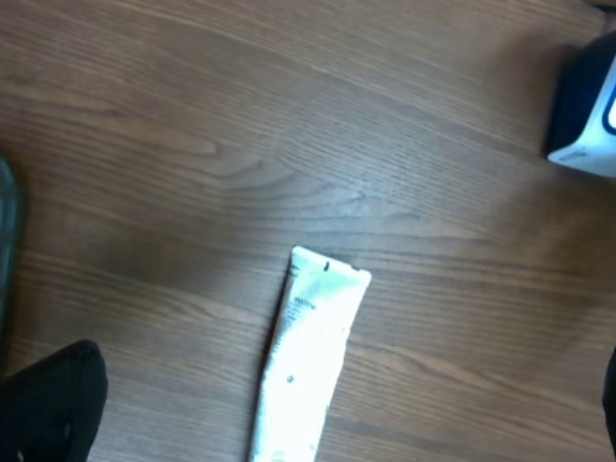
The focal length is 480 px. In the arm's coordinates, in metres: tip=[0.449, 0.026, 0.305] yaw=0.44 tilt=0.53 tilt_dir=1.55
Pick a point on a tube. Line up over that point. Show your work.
Tube: pixel (327, 285)
Spot straight below the gripper: (253, 247)
Gap right in the image ≈ 0.059 m
Gap up in the image ≈ -0.032 m
Image right, in the arm's axes = (cos(yaw), sin(yaw)) = (cos(0.44), sin(0.44)) = (0.905, 0.426)
Image up, in the arm's axes = (-sin(yaw), cos(yaw)) = (-0.426, 0.905)
Move = gap right · image right + gap up · image up = 0.059 · (0.905, 0.426) + (-0.032) · (-0.426, 0.905) = (0.067, -0.004) m
New position = tip + move = (0.449, 0.026) + (0.067, -0.004) = (0.516, 0.022) m
Length of the move = √(0.067² + (-0.004)²) = 0.067 m
Lined up to begin with (within 0.02 m)? 0.067 ≥ 0.02, so no
